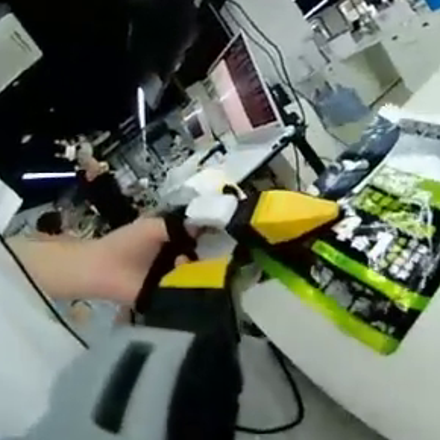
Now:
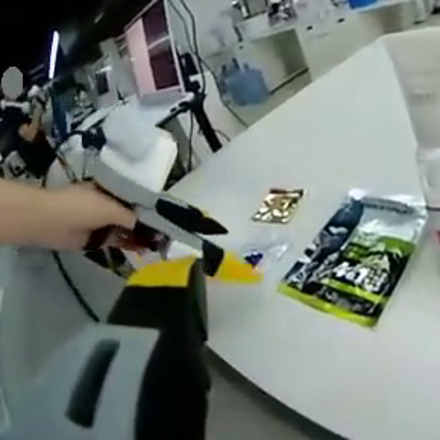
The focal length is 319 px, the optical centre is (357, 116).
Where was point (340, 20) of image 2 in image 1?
[424, 24]
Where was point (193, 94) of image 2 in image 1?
[293, 127]
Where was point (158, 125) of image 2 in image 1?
[261, 164]
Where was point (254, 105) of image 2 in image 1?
[352, 123]
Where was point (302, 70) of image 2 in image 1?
[396, 81]
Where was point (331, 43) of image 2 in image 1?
[421, 49]
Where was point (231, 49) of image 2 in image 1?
[321, 72]
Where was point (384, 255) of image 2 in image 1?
out of view
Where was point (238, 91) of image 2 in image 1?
[335, 113]
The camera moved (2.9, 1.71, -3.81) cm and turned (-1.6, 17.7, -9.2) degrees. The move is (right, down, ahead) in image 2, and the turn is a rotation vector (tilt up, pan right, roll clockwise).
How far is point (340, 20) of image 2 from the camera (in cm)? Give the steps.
In image 1: (424, 24)
Lens distortion: small
Without the rotation = (424, 24) rotated by (1.6, -17.7, 9.2) degrees = (339, 20)
Parallax in x = 339 - 340 = -1 px, too small to triangulate
Depth by eye ≈ 279.8 cm
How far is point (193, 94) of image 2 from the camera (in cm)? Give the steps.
In image 1: (293, 127)
Lens distortion: too large to triangulate
Depth by eye ≈ 65.4 cm
